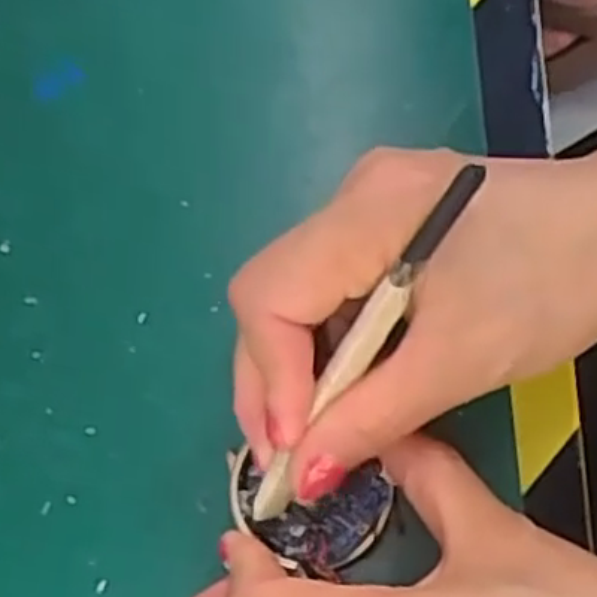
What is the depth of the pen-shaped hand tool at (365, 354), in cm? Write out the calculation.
Edges: (470, 162), (255, 522)
Real size across the view: about 10.0 cm
Apparent size = sqrt((470 - 255)^2 + (522 - 162)^2) = 419 px
Focal length: about 990 px
Distance = focal length * real size / apparent size = 990 * 10.0 / 419 = 23.6 cm
